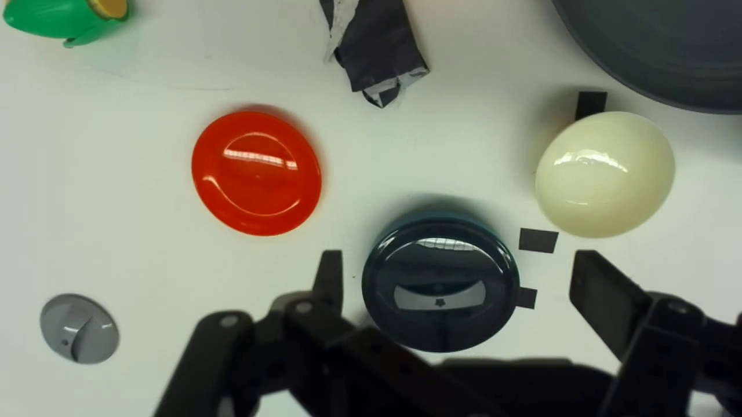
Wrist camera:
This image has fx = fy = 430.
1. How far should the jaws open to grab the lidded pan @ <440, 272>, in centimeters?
11.4cm
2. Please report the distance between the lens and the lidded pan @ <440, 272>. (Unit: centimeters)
It's roughly 30.6cm from the lens.
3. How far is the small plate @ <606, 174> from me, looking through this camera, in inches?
Around 11.7in.
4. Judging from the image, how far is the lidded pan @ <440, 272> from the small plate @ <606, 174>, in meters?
They're about 0.134m apart.
